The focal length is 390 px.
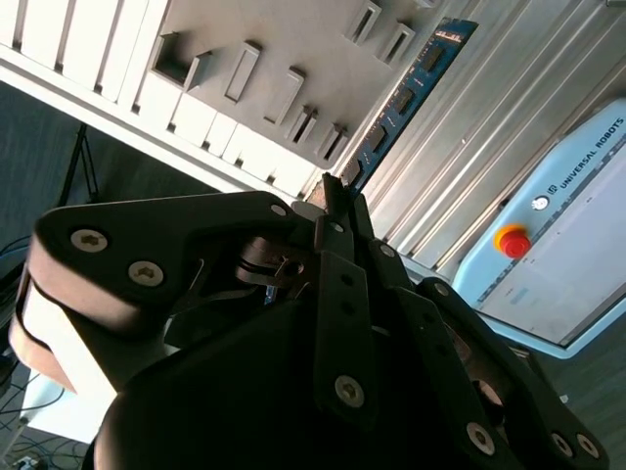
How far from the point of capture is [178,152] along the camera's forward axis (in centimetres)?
43.0

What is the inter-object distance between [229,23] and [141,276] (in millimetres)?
346

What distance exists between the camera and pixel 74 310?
0.240 feet

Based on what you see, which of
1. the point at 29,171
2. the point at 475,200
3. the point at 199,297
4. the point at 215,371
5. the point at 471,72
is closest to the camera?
the point at 215,371

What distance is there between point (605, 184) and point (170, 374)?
0.480m

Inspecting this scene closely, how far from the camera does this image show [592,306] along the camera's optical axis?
1.595 ft

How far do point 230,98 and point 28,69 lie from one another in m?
0.208

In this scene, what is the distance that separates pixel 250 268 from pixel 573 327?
543 millimetres

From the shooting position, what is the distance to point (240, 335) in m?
0.076

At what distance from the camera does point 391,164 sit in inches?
16.81

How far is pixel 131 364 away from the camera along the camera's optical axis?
0.232 ft

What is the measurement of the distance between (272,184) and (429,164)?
177 mm

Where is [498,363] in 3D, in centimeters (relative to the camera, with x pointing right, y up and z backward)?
(5.1, -3.6, -10.4)

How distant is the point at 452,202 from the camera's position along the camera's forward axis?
44.9 centimetres

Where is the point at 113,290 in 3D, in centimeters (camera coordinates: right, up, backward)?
(-3.6, -1.0, -6.9)

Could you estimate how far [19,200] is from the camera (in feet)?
4.515

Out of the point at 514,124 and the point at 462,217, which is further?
the point at 462,217

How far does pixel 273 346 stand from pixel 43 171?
1.560 meters

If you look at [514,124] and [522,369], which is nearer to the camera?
[522,369]

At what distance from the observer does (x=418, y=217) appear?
0.460 m

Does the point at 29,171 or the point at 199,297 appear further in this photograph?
the point at 29,171

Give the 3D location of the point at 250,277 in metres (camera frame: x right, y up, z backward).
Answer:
(-0.017, -0.013, -0.111)

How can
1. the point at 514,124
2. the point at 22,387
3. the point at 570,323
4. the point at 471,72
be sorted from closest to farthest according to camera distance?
the point at 471,72 → the point at 514,124 → the point at 570,323 → the point at 22,387
